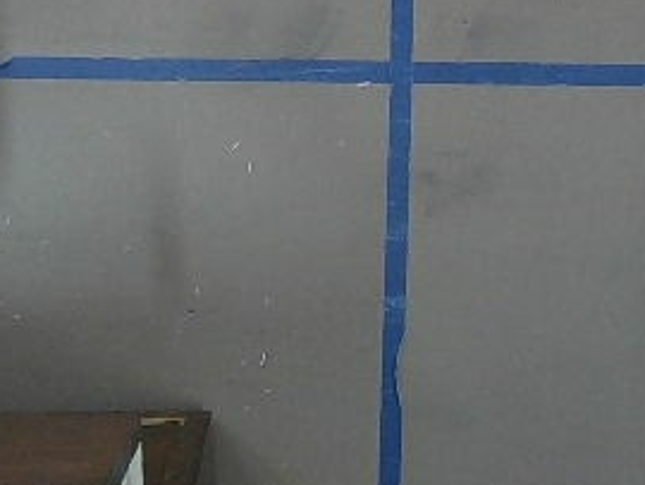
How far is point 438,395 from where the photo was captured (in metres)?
0.517

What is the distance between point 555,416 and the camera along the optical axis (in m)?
0.521

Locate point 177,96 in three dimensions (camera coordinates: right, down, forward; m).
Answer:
(-0.065, -0.065, 0.491)

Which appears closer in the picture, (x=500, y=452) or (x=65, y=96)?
(x=65, y=96)

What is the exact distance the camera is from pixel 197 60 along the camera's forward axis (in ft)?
1.604

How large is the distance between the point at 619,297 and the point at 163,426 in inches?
8.41

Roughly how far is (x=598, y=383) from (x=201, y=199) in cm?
19.9

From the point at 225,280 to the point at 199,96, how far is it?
0.084 meters

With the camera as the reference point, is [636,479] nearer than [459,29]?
No

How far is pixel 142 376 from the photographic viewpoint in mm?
511

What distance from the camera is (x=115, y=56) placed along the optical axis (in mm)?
487

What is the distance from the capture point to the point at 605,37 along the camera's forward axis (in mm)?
494

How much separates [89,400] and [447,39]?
0.756 feet

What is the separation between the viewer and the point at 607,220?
19.97 inches

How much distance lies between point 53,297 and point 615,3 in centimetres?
28.5

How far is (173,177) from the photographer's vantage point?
0.497m

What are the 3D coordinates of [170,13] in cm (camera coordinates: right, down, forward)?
(-6.7, -10.2, 48.5)

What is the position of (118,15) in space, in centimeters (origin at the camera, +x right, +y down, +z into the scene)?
(-9.1, -10.1, 48.4)

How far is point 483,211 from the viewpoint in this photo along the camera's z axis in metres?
0.505

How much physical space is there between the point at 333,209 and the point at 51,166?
0.421ft
